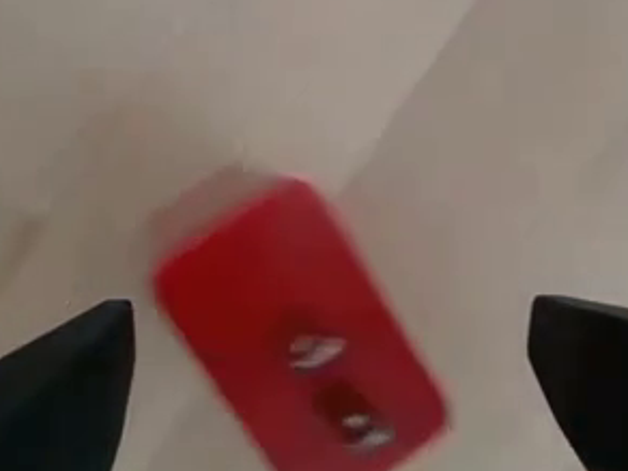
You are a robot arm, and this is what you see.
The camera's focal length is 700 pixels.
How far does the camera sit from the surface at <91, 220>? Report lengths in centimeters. Somewhere near 14.4 cm.
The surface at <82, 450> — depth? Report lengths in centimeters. I'd say 8.5 cm.
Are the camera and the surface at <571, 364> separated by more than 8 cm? Yes
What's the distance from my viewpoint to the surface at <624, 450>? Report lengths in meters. 0.088 m.
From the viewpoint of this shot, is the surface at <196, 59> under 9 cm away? No
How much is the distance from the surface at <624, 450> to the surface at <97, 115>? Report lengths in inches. Estimated: 4.3 in.
